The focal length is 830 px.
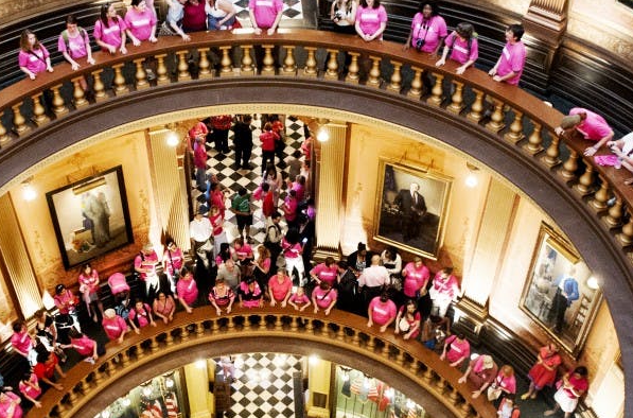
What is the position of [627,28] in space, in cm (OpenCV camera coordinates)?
(401, -234, 1126)

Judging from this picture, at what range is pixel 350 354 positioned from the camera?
47.2 feet

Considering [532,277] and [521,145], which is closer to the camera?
[521,145]

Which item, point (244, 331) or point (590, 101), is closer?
point (590, 101)

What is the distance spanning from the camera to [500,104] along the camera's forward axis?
10722mm

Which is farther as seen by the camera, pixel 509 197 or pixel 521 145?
pixel 509 197

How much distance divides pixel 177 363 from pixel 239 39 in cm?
590

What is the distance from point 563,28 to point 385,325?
17.6 ft

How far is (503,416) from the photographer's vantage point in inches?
499

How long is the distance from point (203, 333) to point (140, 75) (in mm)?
4966

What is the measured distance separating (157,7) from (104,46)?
2.15 m

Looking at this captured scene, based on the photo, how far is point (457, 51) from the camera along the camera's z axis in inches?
435

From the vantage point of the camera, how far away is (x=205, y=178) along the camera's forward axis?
52.5 ft

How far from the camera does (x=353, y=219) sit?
48.5 feet

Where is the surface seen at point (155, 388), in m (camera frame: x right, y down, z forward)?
(-3.08, 3.44, 15.63)

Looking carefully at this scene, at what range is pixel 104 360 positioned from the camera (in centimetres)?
1340

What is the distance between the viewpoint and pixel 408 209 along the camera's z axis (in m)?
14.2

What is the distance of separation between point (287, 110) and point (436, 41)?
7.41 feet

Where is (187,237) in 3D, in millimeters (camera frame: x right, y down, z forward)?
(-2381, 516, 15139)

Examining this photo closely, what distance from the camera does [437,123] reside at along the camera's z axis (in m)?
11.4

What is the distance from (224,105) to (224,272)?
10.5ft
